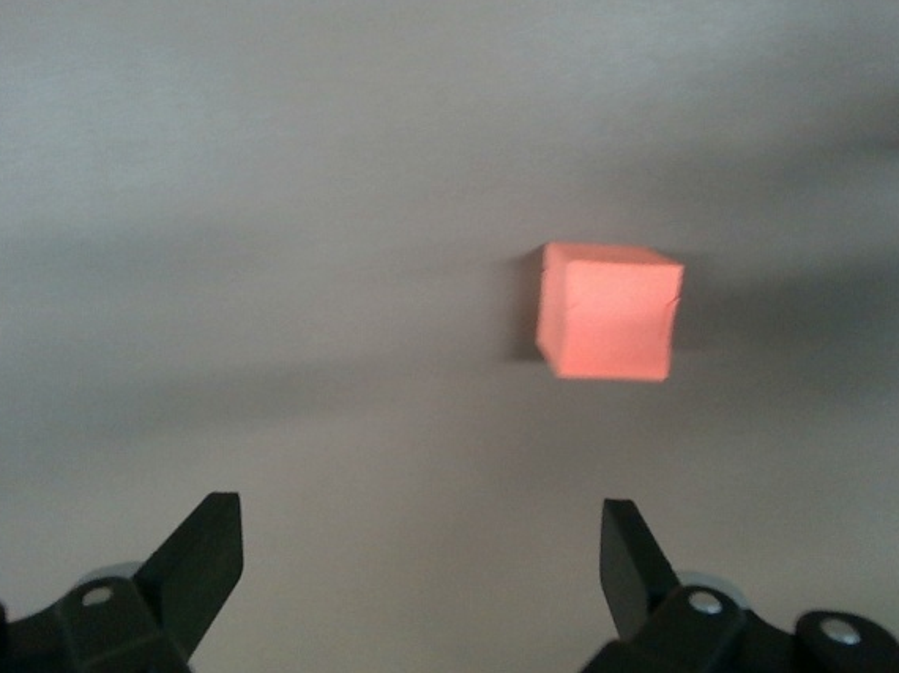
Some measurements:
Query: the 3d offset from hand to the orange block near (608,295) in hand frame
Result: right: 0.085 m; up: 0.052 m; forward: 0.151 m
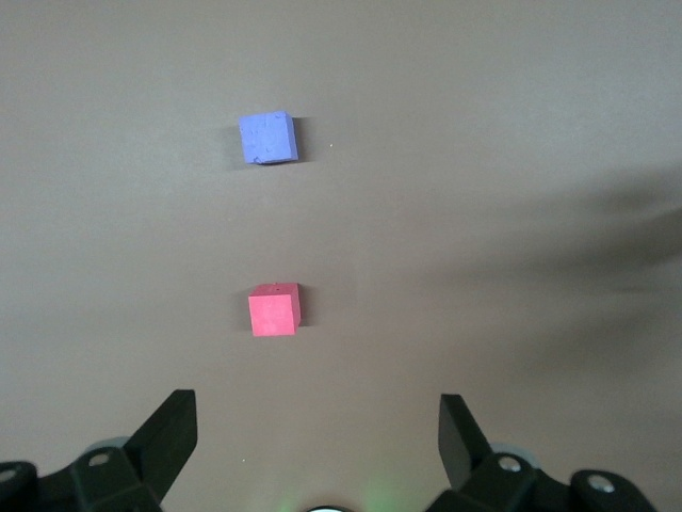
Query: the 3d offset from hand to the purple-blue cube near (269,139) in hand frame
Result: left: 0.087 m; up: 0.185 m; forward: 0.381 m
